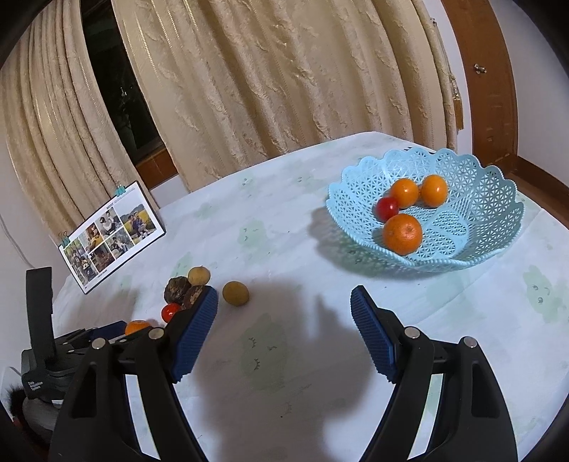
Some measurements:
i need the depth for point x=393, y=121
[m] Number only.
0.713
how far apart point x=385, y=317 and the yellow fruit at x=235, y=292
[m] Number only.
0.158
Estimate depth: the yellow fruit at x=235, y=292. [m] Number only.
0.210
Estimate depth: point x=128, y=100. [m] Number only.
1.195
How far do you reckon point x=448, y=242 is from point x=128, y=100? [m] Number only.
2.041
